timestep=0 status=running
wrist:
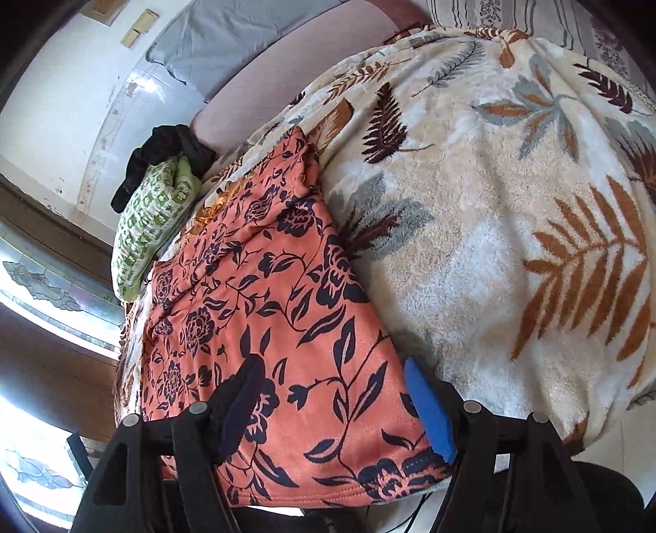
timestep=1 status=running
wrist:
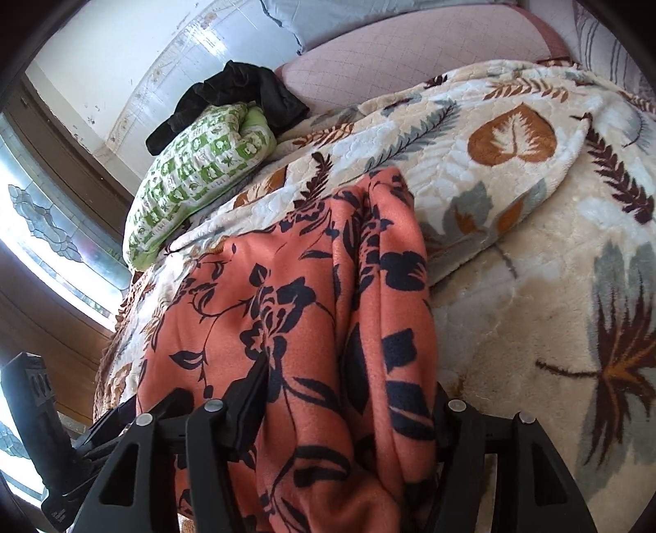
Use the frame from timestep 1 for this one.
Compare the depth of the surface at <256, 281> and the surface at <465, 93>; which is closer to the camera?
Looks like the surface at <256, 281>.
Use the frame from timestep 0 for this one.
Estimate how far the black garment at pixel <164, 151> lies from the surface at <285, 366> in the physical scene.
approx 31.6 inches
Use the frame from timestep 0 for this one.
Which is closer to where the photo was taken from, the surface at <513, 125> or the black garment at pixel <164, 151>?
The surface at <513, 125>, I think.
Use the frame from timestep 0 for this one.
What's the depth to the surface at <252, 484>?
It's 6.6 inches away.
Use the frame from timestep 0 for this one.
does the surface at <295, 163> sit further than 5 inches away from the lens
yes
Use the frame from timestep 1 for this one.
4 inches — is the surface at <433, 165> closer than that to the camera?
no
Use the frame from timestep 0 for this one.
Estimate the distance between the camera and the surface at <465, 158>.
Its depth is about 6.7 inches.
